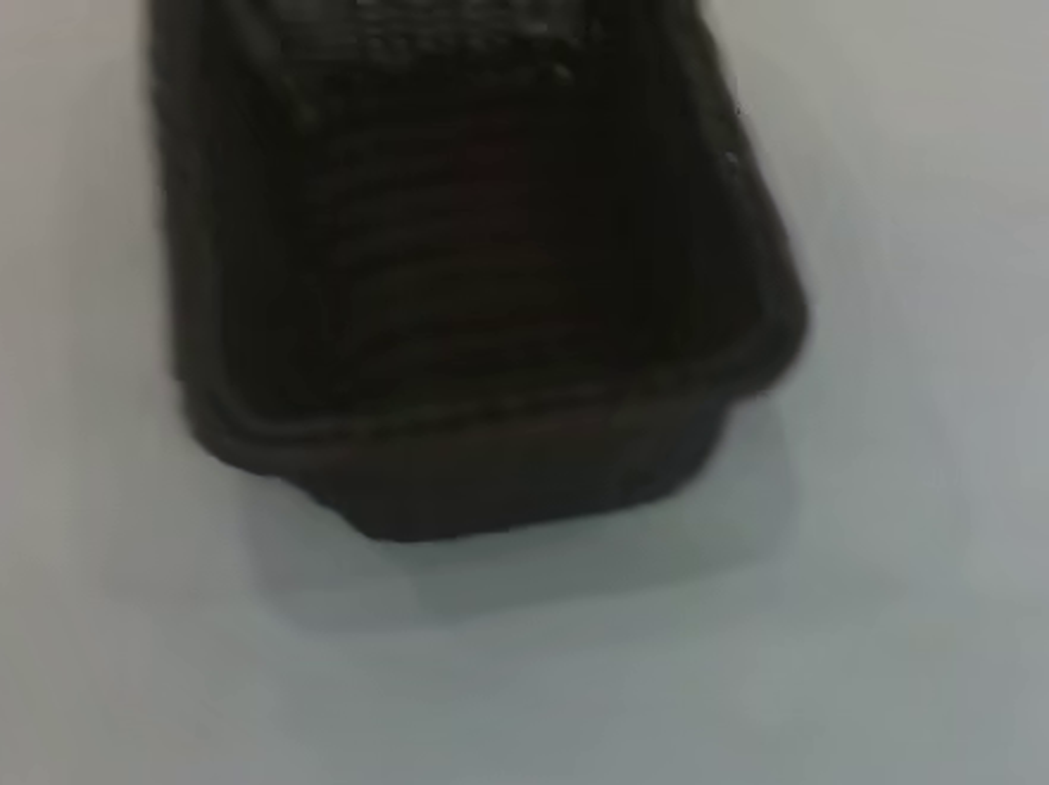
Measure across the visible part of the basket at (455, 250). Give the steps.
Real size ≈ 19.4 cm
Edges: (167, 271), (795, 271)
Apparent size = 795 − 167 = 628 px
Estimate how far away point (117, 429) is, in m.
0.55
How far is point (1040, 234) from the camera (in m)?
0.60
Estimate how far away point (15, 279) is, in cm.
59.2
